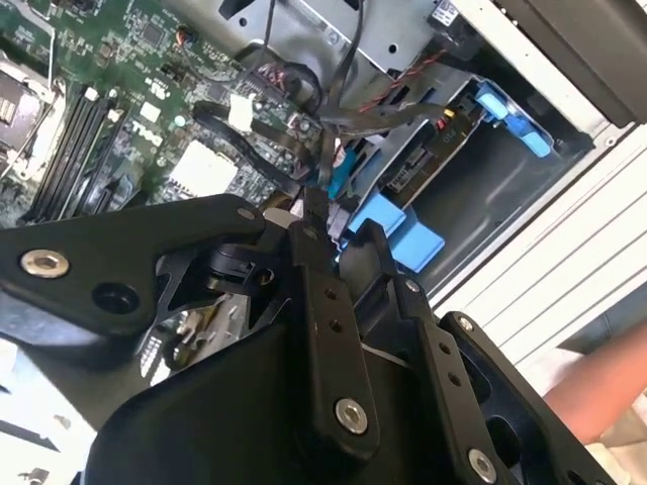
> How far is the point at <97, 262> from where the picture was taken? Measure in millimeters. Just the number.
71
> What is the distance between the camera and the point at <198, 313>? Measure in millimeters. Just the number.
414
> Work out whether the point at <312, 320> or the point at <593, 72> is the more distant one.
point at <593, 72>
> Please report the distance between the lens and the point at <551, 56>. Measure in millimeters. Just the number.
168
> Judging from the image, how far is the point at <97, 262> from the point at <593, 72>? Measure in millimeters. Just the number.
201
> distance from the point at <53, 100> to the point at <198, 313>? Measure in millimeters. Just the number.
228
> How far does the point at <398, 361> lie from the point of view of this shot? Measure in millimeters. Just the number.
92
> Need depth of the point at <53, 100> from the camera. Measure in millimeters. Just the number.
313
